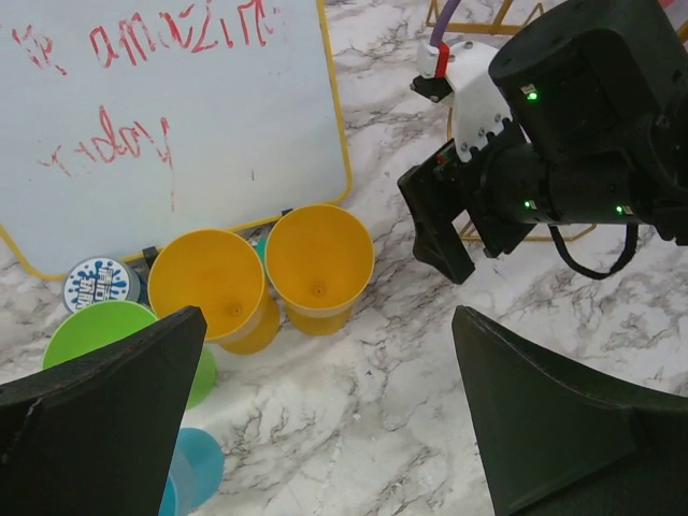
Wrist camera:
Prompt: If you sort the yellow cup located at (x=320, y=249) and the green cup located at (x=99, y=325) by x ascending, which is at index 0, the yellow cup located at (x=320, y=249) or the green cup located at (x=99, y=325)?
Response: The green cup

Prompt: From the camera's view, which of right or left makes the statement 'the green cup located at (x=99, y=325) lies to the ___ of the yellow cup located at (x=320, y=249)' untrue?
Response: Right

